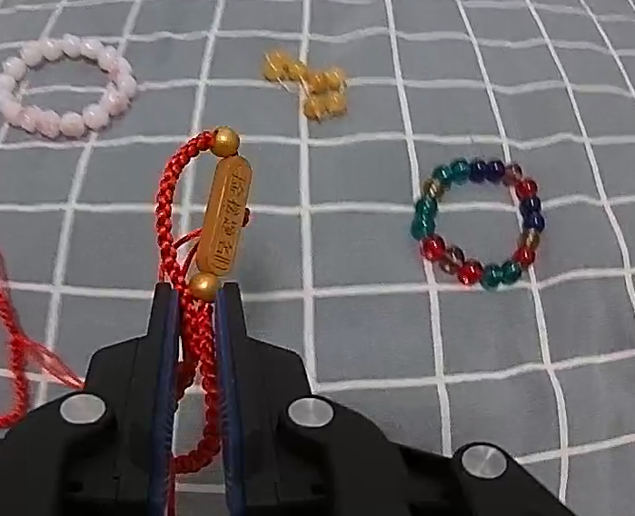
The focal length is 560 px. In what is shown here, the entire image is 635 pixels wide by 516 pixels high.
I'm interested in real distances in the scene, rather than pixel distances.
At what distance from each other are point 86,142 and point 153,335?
172 mm

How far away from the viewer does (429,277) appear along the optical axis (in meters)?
0.224

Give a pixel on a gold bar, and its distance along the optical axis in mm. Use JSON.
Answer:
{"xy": [229, 223], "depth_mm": 128}

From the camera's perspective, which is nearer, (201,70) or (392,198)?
(392,198)

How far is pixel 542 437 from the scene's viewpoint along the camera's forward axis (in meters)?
0.198

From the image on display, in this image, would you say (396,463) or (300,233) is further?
(300,233)

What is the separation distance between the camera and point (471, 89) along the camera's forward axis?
27.2 centimetres

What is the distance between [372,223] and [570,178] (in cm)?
10.3

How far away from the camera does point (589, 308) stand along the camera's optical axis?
221 millimetres

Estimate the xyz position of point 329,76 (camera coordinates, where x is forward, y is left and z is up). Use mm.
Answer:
(265, -7, 88)

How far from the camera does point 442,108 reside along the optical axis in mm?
265

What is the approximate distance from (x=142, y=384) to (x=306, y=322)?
0.131 meters

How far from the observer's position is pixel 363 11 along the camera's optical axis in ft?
0.975

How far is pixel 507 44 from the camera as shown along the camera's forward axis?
0.959 ft

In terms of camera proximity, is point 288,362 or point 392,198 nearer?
point 288,362

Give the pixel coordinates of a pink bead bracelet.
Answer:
[67,87]

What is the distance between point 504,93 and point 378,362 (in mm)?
157

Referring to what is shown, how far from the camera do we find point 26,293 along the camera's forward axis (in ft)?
0.660

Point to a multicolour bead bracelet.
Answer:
(479, 223)

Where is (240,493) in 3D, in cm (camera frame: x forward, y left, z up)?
(6.8, 0.9, -3.1)
